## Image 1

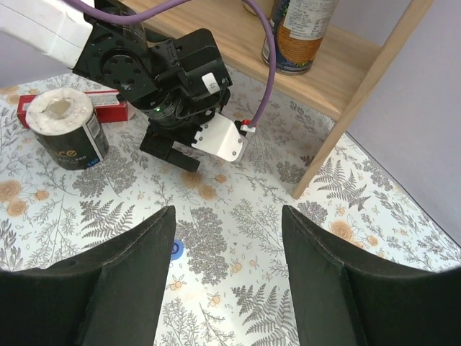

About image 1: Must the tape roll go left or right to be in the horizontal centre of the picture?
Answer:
Right.
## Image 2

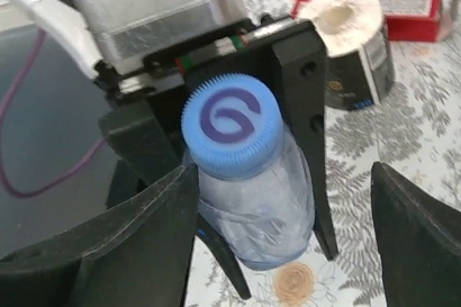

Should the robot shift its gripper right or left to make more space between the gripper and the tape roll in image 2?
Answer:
Left.
